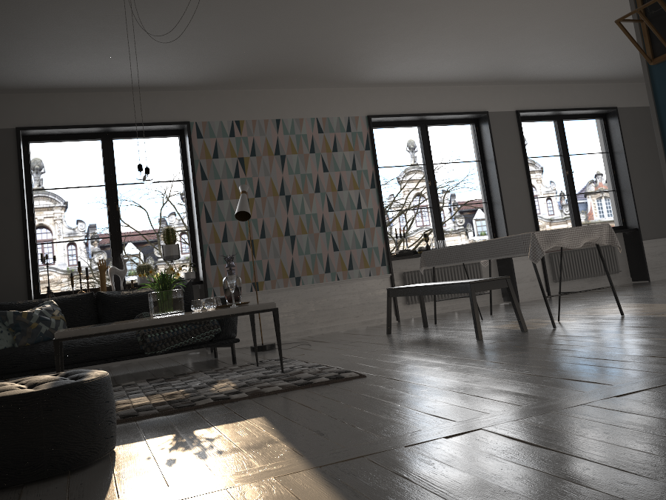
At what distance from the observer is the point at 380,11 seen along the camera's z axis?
592 cm

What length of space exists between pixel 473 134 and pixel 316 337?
3.90 m

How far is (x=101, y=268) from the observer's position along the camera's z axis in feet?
23.1

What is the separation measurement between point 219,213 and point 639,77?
261 inches

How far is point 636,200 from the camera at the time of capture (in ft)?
32.0

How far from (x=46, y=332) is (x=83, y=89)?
2880 mm

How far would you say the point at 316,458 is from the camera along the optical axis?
7.64 feet

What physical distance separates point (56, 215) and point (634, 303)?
34278 millimetres

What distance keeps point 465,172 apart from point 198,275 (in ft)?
130

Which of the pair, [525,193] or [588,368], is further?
[525,193]

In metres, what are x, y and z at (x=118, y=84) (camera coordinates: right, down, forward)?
(-2.34, -1.79, 6.97)

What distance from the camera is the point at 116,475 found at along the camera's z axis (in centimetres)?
247

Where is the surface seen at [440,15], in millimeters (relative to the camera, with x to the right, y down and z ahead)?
(1044, -2269, 6207)

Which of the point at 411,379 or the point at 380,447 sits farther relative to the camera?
the point at 411,379

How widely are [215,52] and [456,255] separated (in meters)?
3.12

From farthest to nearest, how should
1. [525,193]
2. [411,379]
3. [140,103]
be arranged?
[525,193]
[140,103]
[411,379]

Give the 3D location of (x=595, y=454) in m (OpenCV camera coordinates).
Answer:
(0.77, 0.60, 1.99)

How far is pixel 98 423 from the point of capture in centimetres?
268

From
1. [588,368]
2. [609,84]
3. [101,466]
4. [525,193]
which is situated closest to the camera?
[101,466]

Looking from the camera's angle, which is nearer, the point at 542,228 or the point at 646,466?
the point at 646,466

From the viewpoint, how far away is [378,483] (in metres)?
1.98

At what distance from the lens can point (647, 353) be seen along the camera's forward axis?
3591 mm

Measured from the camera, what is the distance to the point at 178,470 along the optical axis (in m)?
2.42
